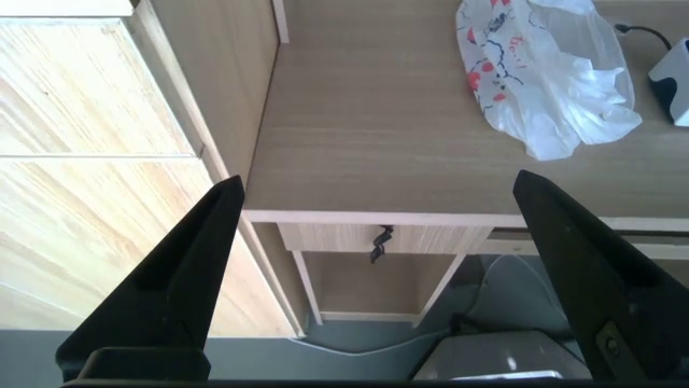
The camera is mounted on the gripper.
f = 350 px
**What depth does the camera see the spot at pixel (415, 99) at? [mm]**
508 mm

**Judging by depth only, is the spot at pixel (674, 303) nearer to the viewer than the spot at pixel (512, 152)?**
yes

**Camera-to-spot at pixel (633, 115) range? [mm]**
371 mm

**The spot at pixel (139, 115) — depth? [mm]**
254 mm

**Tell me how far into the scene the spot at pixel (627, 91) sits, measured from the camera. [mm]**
460 mm

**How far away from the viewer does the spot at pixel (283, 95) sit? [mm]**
506 mm

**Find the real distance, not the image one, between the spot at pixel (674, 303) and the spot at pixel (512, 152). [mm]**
418 mm

